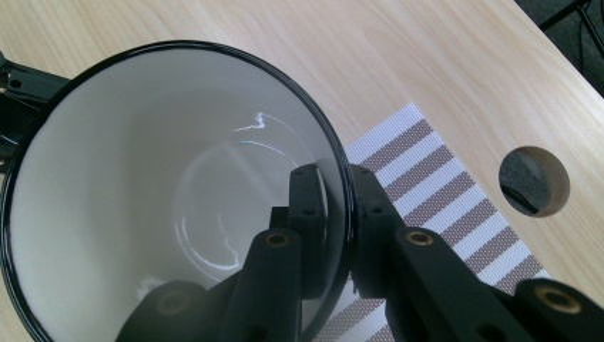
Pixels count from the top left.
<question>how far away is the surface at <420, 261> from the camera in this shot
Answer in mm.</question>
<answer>Around 62 millimetres</answer>
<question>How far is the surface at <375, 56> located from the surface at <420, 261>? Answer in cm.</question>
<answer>Around 19.3 centimetres</answer>
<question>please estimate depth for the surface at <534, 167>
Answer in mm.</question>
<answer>Around 228 millimetres</answer>
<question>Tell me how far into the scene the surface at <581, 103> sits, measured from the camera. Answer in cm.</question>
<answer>Around 22.3 centimetres</answer>
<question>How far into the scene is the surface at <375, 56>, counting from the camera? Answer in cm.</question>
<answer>Around 22.4 centimetres</answer>
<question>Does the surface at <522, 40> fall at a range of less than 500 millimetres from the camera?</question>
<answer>Yes</answer>
